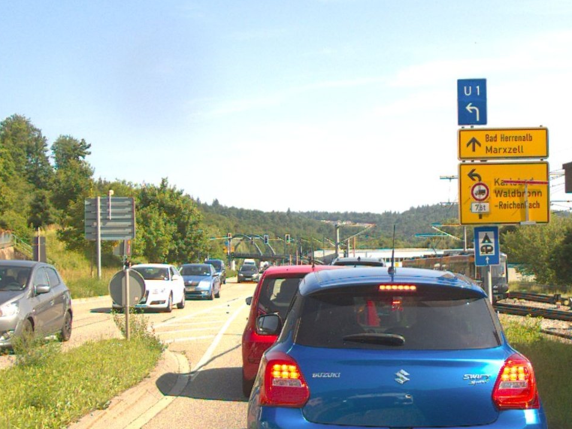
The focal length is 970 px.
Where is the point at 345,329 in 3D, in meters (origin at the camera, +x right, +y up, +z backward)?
(0.41, -0.75, -6.57)

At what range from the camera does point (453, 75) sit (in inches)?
748

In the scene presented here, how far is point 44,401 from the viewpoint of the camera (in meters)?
8.79

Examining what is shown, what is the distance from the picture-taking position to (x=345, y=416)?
5.19 metres

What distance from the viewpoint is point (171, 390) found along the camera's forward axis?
1150 cm

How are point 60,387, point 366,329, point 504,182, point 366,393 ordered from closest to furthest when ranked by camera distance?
1. point 366,393
2. point 366,329
3. point 60,387
4. point 504,182

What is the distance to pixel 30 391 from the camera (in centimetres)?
891

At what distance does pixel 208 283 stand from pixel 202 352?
23652mm

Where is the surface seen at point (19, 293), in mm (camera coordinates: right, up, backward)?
(-4482, -1279, -16393)

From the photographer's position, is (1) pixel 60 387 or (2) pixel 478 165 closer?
(1) pixel 60 387

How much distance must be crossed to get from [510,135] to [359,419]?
14.8 m

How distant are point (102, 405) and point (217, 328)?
13.1 meters

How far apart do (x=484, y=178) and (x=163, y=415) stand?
11.2 meters

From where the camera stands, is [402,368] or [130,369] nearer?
[402,368]

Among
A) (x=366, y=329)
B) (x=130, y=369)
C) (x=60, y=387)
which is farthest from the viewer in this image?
(x=130, y=369)

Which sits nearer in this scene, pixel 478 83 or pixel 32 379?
pixel 32 379

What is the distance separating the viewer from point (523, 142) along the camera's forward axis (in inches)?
755

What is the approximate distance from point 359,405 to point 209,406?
536 cm

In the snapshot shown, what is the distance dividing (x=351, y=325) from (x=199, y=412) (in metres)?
3.84

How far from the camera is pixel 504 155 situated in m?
19.2

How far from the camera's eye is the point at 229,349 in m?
16.9

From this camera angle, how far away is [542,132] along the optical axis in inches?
756

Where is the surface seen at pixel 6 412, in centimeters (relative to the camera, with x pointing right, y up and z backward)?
(-241, -163, -834)
